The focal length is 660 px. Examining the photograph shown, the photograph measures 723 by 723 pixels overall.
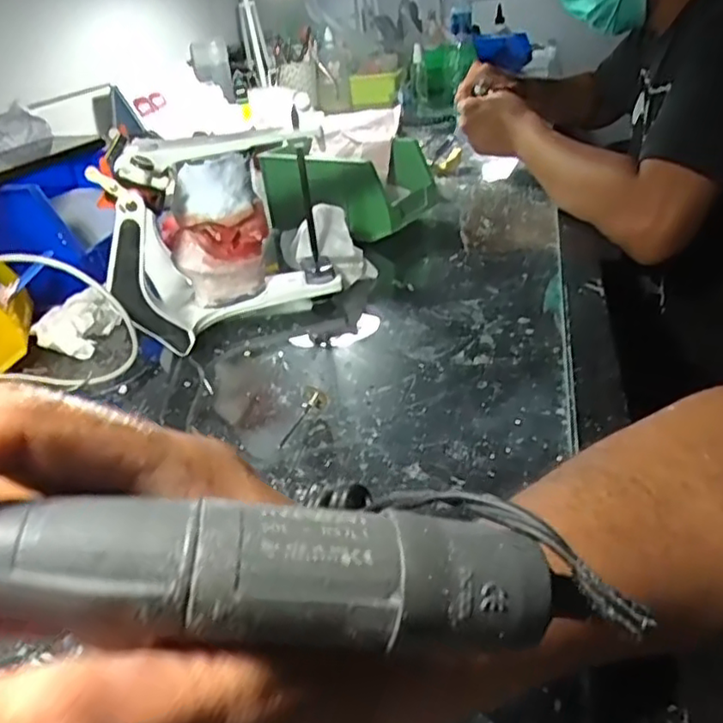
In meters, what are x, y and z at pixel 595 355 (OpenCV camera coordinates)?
(0.161, -0.004, 0.451)

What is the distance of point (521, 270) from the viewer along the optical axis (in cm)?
60.2

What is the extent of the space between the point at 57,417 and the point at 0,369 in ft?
1.447

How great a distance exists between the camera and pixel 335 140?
2.647 feet

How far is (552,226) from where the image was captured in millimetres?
718

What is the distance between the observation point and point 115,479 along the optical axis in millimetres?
133

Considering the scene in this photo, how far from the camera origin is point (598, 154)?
70.3 cm

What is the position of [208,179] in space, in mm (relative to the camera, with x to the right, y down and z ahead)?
(-114, -135, 488)

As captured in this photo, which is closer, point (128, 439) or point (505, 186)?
point (128, 439)

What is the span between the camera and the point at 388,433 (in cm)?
40.3

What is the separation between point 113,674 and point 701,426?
240 millimetres

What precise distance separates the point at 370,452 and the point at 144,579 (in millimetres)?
277

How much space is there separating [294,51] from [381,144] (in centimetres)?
99.9

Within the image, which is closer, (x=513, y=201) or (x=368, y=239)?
(x=368, y=239)

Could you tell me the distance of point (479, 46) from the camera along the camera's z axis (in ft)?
6.389

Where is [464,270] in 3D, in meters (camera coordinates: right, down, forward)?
(0.097, -0.086, 0.620)

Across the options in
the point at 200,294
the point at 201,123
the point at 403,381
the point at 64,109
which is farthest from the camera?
the point at 201,123

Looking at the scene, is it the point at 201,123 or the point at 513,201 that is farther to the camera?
the point at 201,123

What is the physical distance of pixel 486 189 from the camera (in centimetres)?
85.1

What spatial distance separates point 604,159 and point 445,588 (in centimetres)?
66.6

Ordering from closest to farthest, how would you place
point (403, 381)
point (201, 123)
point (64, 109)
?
point (403, 381), point (64, 109), point (201, 123)

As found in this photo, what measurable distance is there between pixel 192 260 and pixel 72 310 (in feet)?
0.386

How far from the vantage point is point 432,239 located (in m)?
0.740
